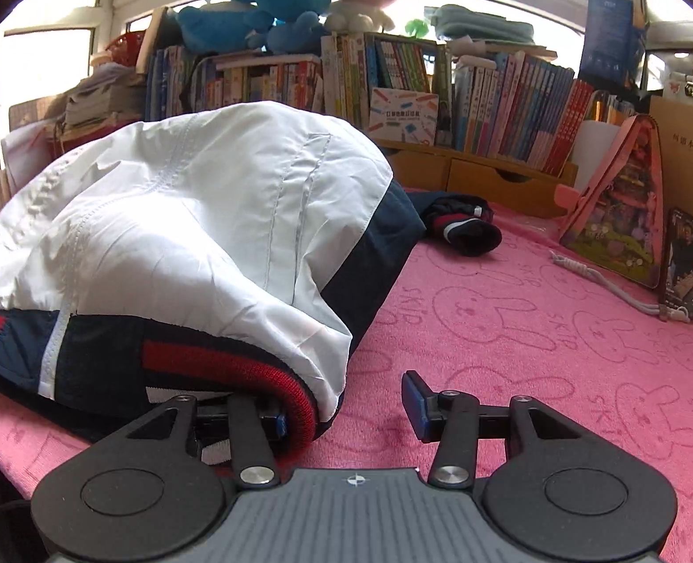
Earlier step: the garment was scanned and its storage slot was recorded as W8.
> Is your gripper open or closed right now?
Open
> Distance of the spot near (614, 217) relative to the spot near (260, 376)? Reply in plain English.
It's about 491 millimetres.
> How far back from the lens is the spot near (614, 217)? Reply in plain English.
The spot near (614, 217) sits about 352 millimetres away.
> When you look at this photo, can you tell me which of the two, the spot near (260, 376) or the jacket sleeve cuff near (463, 226), is positioned farther away from the camera that took it? Reply in plain English.
The jacket sleeve cuff is further away.
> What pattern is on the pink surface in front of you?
Outlined rabbit faces
> point (226, 95) vs point (489, 45), which is further away
Reply in plain English.
That would be point (226, 95).
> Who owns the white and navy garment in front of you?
I can't tell who owns it from this photo.
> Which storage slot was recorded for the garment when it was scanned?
Slot W8
